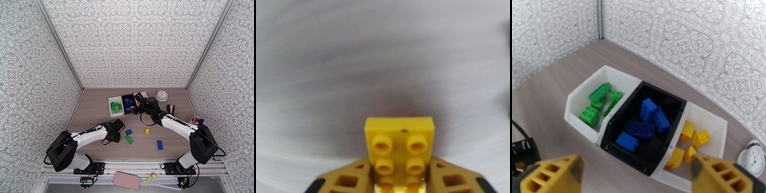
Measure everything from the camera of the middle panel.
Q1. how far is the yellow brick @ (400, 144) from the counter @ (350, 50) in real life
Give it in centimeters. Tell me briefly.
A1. 5.3 centimeters or so.

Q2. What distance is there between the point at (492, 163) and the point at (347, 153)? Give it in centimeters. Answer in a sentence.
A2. My estimate is 11.7 centimeters.

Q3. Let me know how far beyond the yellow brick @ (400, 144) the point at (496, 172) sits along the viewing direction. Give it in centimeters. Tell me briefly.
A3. Looks like 3.6 centimeters.

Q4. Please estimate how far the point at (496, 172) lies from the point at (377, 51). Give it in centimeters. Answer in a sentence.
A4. That's roughly 14.3 centimeters.

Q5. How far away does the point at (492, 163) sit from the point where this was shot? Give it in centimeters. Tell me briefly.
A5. Somewhere near 10.4 centimeters.

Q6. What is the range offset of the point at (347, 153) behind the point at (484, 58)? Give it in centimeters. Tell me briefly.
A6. 3.2 centimeters, approximately.

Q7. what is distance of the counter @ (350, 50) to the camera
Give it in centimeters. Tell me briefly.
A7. Somewhere near 8.1 centimeters.

